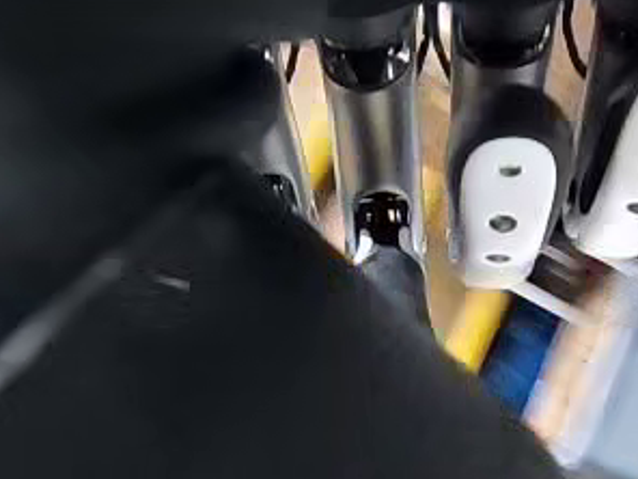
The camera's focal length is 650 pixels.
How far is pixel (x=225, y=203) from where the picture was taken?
Approx. 0.062m.
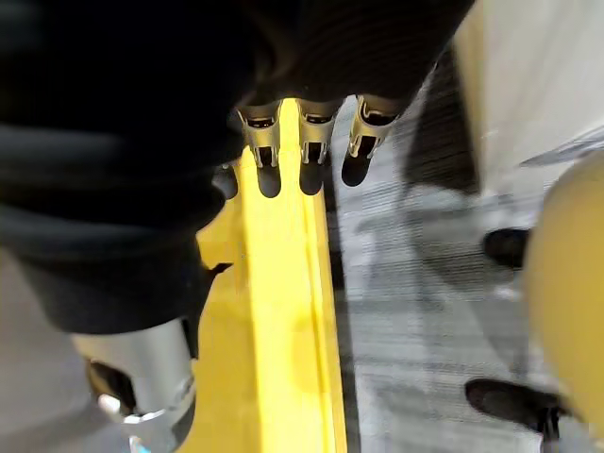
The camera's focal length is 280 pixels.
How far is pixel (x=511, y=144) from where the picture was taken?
Approx. 0.244m.
